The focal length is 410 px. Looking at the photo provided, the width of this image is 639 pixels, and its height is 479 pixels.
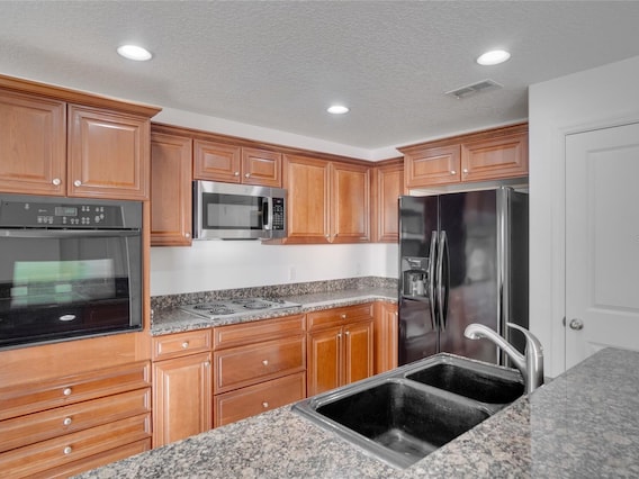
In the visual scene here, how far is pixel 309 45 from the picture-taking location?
1999 mm

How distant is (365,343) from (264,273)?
111cm

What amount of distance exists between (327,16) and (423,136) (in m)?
2.35

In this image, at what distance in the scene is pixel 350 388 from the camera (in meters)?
1.34

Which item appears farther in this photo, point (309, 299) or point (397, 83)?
point (309, 299)

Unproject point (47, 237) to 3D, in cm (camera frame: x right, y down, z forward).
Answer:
(-142, -1, 211)

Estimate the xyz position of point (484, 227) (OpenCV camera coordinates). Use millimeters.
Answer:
(1149, -82, 2861)

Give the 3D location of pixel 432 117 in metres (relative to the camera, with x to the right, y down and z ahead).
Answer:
(0.89, -0.96, 3.22)

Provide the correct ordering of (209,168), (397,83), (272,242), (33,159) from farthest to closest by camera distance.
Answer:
(272,242)
(209,168)
(397,83)
(33,159)

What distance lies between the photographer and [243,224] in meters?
3.18

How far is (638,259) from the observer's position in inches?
84.9

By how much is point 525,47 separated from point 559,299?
1.42 metres

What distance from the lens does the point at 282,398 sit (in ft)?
10.1

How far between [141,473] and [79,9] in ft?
5.77

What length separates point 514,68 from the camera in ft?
7.43

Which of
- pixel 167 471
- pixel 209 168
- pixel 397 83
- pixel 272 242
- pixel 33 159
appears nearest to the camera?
pixel 167 471

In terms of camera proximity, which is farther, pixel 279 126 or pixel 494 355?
pixel 279 126

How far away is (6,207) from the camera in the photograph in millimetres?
2014

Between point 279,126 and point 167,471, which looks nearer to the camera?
point 167,471

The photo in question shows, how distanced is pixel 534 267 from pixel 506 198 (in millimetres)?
517

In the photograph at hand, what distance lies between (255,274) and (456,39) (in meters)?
2.45

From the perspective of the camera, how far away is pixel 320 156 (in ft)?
12.2

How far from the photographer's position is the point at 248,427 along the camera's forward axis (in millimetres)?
1053
